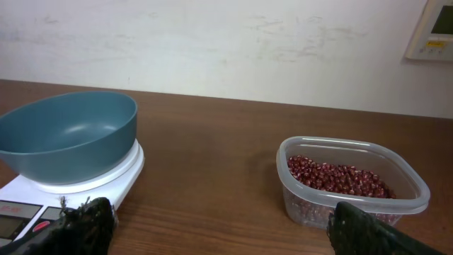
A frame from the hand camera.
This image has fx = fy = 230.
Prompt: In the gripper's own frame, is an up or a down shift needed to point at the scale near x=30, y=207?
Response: Down.

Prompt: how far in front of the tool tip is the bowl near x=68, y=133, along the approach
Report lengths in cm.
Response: Around 24.8 cm.

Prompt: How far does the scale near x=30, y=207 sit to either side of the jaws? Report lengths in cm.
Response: 22.9 cm left.

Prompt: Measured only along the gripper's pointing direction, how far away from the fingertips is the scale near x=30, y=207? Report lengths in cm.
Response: Around 13.1 cm.

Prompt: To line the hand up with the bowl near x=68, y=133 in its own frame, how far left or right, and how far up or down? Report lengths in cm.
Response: 24.7 cm left, 8.7 cm down.

